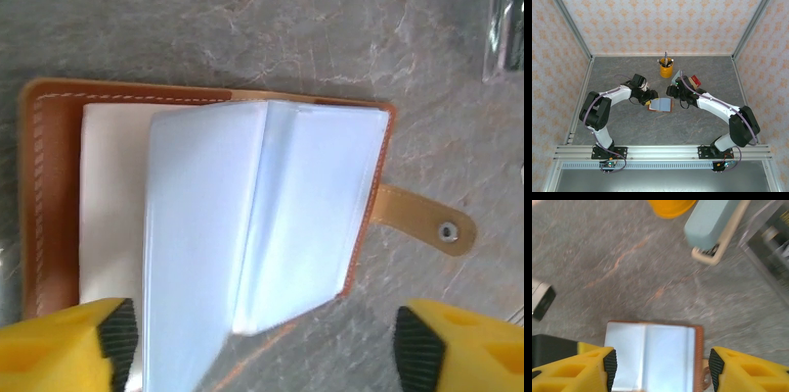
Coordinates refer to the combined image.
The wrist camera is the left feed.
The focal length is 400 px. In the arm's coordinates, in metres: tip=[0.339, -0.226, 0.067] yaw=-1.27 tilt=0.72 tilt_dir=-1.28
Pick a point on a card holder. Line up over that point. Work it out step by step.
Card holder: at (50, 188)
Where the gripper would land: (155, 221)
Error right in the picture ≈ -0.028 m
Error up in the picture ≈ 0.024 m
Picture right, in the arm's axes = (cos(yaw), sin(yaw)) = (cos(-1.27), sin(-1.27)) = (0.296, -0.955)
Picture up, in the arm's axes = (-sin(yaw), cos(yaw)) = (0.955, 0.296)
Move = error right × picture right + error up × picture up = -0.028 × (0.296, -0.955) + 0.024 × (0.955, 0.296) = (0.015, 0.034) m
Target = tip + move = (0.339, -0.226) + (0.015, 0.034) = (0.354, -0.192) m
Distance to move = √(0.015² + 0.034²) = 0.037 m
Lined up to begin with (within 0.02 m)? 0.037 ≥ 0.02, so no
